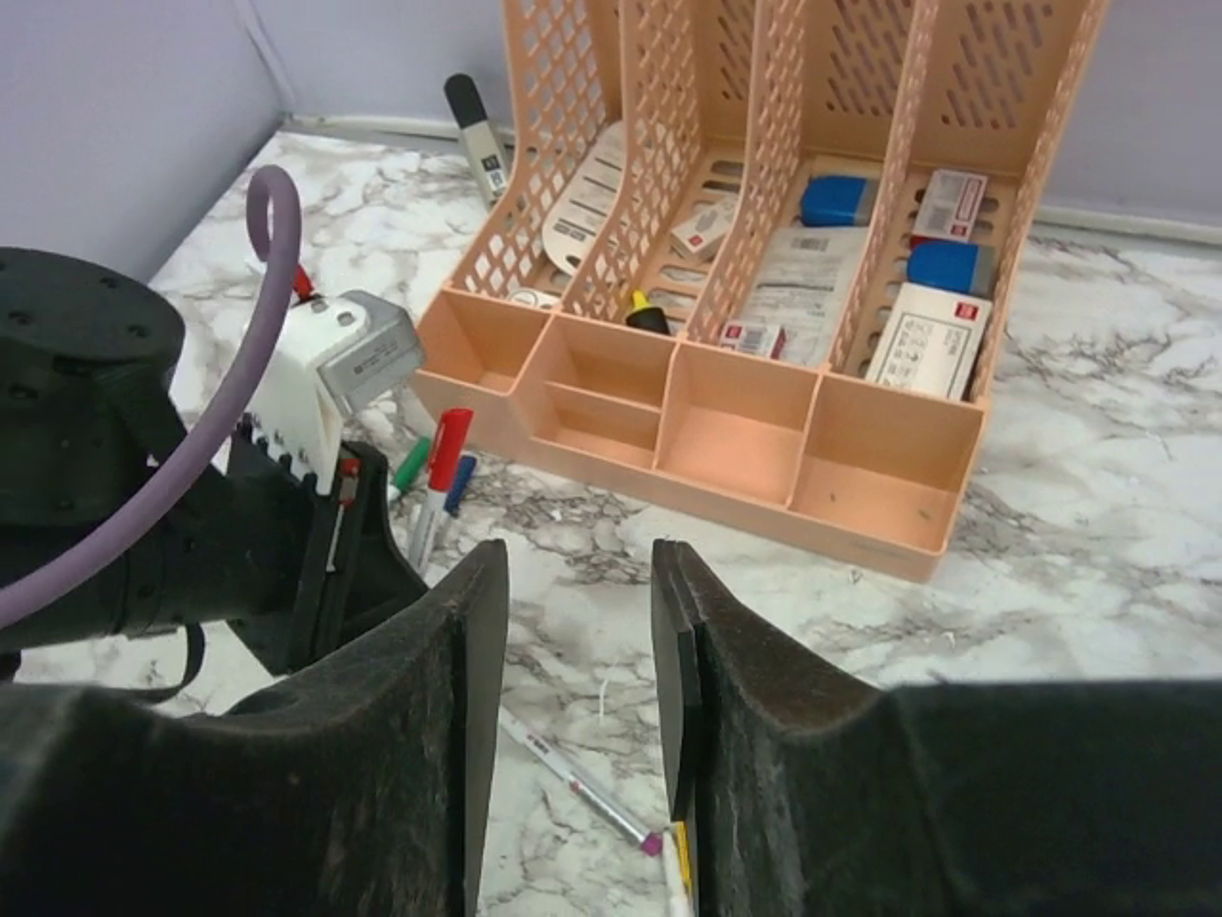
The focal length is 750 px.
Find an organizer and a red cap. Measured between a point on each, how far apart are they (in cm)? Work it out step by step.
Organizer: pixel (575, 386), depth ~ 49.5 cm
Red cap: pixel (455, 421), depth ~ 35.5 cm
Gap across the image ~ 5.8 cm
Depth gap = 49.5 - 35.5 = 14.0 cm
Total distance = sqrt(gap across the image**2 + depth gap**2) = sqrt(5.8**2 + 14.0**2) = 15.2 cm
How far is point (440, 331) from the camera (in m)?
0.483
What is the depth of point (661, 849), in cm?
37.3
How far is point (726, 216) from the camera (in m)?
0.554
